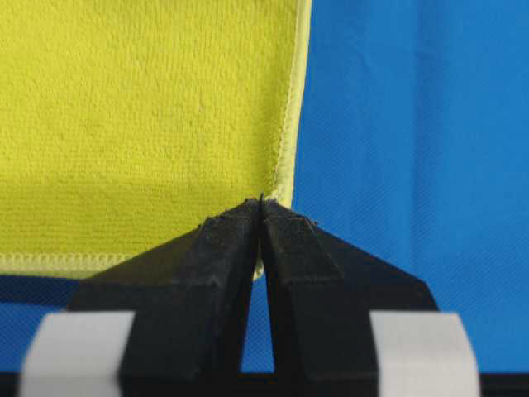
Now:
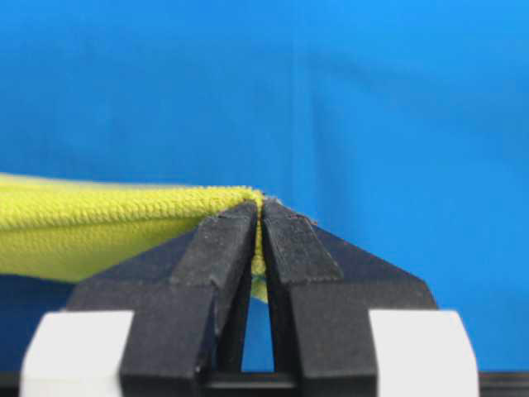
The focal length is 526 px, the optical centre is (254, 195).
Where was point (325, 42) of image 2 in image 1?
out of view
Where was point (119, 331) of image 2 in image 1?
on the gripper
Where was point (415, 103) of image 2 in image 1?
out of view
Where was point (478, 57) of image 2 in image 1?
out of view
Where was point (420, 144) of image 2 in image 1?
out of view
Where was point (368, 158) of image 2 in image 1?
out of view
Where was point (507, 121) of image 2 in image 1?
out of view
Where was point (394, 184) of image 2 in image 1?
out of view
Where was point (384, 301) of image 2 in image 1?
on the gripper
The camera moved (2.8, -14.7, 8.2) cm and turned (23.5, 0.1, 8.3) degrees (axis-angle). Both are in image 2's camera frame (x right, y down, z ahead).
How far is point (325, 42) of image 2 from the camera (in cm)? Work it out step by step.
Same point in image 1: out of view, so can't triangulate
Depth: about 25.0 cm
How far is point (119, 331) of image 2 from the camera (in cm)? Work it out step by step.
Same point in image 1: it moves with the camera, so can't triangulate
Depth: about 8.3 cm
